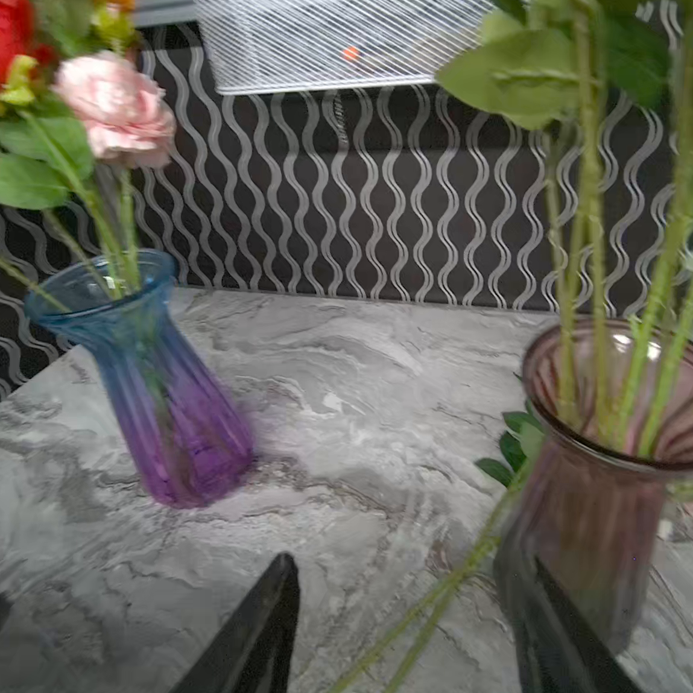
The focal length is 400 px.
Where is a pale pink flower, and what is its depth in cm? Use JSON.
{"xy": [113, 98], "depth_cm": 26.7}
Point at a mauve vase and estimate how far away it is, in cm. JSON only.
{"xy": [181, 424], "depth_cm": 36.0}
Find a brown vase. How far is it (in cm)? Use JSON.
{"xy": [587, 514], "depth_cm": 20.5}
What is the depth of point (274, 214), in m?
0.69
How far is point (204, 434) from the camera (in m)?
0.38
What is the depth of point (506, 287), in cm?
65.0
